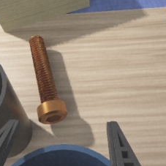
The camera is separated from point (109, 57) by 27.7 cm.
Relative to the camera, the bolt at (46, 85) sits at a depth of 23.5 cm.
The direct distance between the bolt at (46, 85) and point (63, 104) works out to 3.0 cm.
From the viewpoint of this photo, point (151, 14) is 31.0 cm away.
